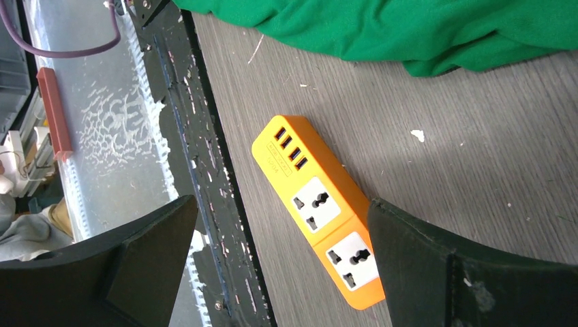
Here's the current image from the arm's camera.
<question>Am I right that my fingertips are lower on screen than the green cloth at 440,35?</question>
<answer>yep</answer>
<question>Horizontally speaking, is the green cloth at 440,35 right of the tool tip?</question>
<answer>yep</answer>
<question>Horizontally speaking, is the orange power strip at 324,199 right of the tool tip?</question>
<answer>yep</answer>
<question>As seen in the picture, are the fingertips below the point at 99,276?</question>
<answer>nope</answer>
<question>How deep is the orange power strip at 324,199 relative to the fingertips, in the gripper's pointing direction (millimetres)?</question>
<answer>approximately 43 millimetres</answer>
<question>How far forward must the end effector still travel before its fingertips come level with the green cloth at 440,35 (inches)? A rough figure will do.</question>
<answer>approximately 3 inches</answer>
